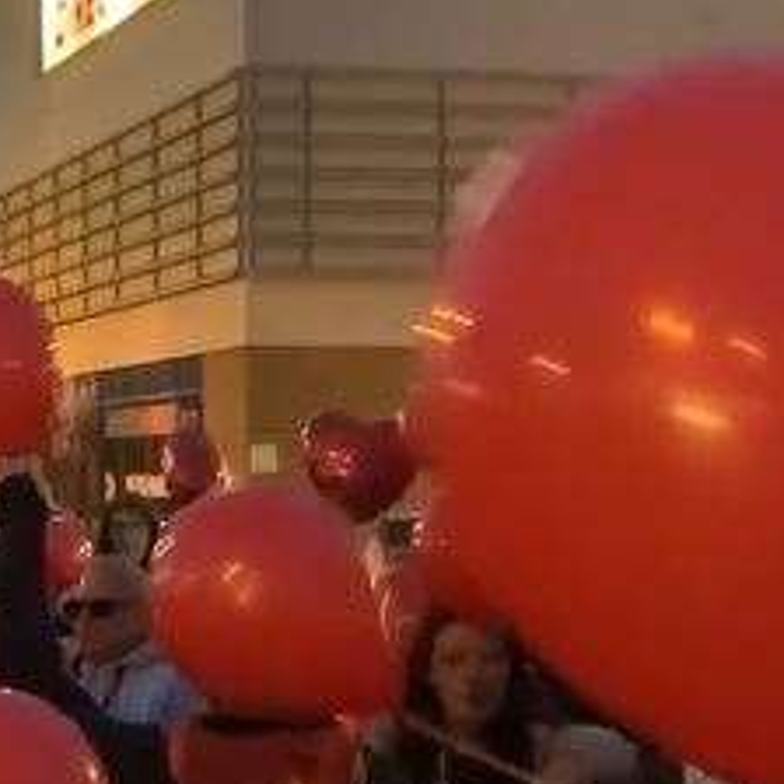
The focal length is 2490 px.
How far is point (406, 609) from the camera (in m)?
4.883
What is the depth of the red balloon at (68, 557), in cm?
739.1
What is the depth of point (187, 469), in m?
9.305
